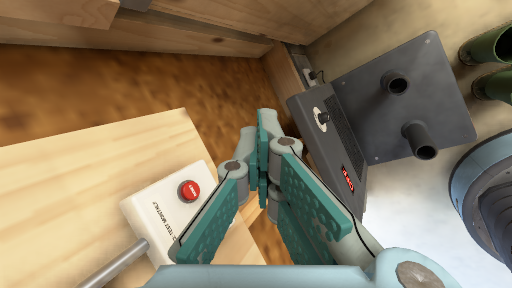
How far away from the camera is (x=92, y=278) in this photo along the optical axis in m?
0.18

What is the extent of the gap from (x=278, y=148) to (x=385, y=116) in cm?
83.9

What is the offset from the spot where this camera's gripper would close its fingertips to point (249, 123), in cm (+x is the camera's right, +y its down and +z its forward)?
(-2.4, -7.3, 55.1)

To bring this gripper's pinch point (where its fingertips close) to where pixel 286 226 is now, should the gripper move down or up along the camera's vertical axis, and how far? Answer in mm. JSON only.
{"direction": "down", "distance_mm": 34}

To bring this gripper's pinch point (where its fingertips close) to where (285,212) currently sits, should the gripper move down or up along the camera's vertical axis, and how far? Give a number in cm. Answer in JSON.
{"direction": "down", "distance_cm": 2.7}

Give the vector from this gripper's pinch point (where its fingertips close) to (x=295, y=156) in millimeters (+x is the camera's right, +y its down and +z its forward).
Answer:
(14, 2, -52)

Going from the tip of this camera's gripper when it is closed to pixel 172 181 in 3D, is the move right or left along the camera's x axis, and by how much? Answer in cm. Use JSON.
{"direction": "left", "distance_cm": 10.5}

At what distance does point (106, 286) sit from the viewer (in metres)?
0.20

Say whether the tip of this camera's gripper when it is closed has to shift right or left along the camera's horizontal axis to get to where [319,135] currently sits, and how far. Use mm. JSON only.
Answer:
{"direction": "right", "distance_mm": 161}

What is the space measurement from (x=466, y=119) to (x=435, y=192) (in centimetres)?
44.2

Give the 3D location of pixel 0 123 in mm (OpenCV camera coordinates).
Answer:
(-337, -27, 260)

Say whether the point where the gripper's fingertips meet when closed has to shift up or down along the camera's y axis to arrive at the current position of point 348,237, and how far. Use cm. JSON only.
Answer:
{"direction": "down", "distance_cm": 2.1}

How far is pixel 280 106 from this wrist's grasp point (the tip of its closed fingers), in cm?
80.3

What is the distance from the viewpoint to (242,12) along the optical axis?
0.46m

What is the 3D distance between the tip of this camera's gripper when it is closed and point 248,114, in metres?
0.57

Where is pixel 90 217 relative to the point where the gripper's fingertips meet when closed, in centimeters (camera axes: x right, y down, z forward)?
(-17.9, 7.6, 8.1)

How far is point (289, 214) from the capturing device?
8.6 cm

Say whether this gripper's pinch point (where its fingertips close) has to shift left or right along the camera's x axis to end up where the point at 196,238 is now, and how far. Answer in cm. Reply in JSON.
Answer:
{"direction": "left", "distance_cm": 2.0}

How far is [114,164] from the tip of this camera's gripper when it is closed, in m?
0.21

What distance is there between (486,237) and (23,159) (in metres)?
1.18
